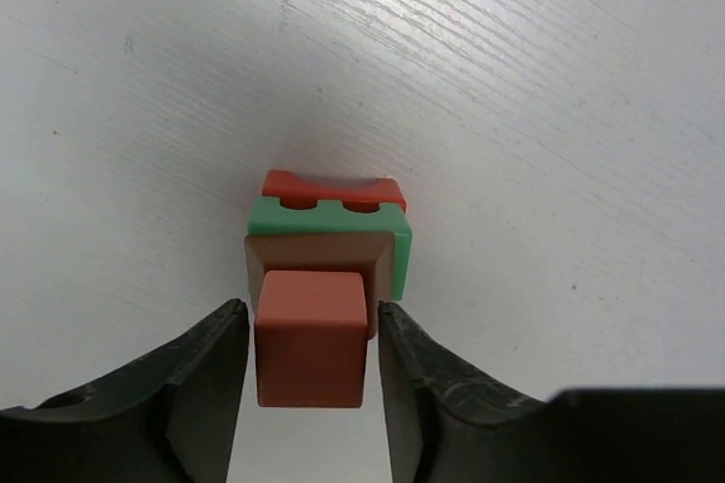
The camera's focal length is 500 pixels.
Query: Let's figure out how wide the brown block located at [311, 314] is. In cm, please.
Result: It's about 2.9 centimeters across.
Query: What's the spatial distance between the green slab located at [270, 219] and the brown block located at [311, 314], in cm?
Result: ~5.4 centimeters
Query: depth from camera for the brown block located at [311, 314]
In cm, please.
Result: About 13.1 centimeters from the camera.
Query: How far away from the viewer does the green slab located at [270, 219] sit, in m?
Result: The camera is 0.174 meters from the green slab located at [270, 219].
